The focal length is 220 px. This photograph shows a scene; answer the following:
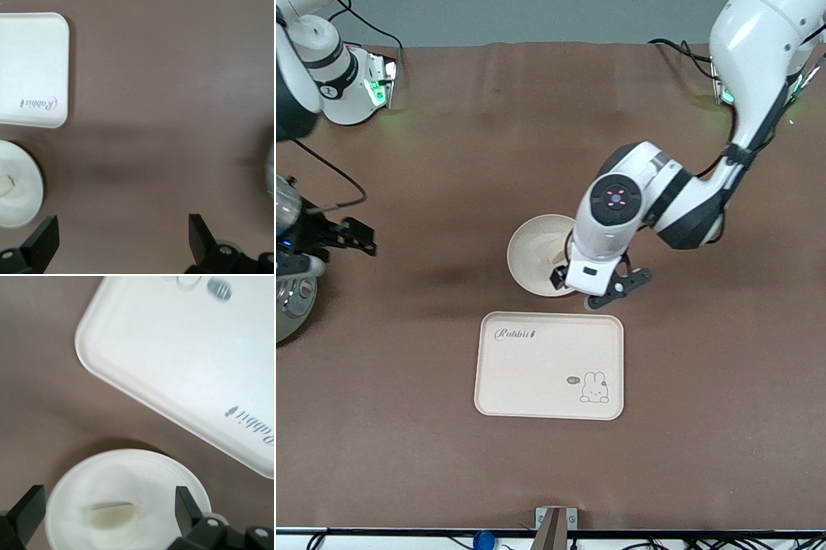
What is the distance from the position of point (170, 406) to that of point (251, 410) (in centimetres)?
9.4

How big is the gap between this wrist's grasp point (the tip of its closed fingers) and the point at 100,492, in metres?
0.114

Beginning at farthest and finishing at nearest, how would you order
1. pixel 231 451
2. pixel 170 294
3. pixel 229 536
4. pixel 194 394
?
1. pixel 231 451
2. pixel 194 394
3. pixel 170 294
4. pixel 229 536

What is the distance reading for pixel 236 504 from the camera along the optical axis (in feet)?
0.953

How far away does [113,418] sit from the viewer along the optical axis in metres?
0.253

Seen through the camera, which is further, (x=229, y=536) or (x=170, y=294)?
(x=170, y=294)

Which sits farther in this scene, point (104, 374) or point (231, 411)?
point (231, 411)

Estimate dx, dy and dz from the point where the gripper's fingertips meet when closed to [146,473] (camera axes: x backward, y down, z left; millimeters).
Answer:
(-104, 9, -31)

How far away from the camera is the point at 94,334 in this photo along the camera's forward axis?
0.740 ft

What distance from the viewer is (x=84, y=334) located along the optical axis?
0.225 m

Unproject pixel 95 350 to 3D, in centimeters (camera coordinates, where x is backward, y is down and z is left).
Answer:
(-22.9, -6.6, 4.4)

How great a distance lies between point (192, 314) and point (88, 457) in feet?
0.639

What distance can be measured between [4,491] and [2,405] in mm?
110

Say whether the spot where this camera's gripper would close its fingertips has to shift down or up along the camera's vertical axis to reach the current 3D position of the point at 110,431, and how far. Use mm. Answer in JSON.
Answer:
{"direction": "up", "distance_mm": 42}

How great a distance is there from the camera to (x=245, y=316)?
23.3cm

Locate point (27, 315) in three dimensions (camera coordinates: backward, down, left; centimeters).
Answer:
(-22.0, -10.0, 11.2)

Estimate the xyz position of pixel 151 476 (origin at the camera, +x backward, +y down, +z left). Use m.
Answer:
(-0.268, 0.077, -0.017)

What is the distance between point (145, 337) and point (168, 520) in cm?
22.5

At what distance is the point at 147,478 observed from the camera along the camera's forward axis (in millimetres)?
269

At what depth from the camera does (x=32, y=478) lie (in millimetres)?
262

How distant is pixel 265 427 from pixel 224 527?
0.650 feet

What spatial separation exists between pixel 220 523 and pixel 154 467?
0.161 m

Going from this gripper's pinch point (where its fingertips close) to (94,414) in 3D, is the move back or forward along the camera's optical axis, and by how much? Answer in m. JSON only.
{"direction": "forward", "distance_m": 0.087}

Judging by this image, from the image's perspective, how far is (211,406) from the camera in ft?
0.833

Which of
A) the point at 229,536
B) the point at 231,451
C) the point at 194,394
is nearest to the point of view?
the point at 229,536

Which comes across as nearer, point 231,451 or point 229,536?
point 229,536

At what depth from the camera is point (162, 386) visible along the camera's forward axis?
24.5cm
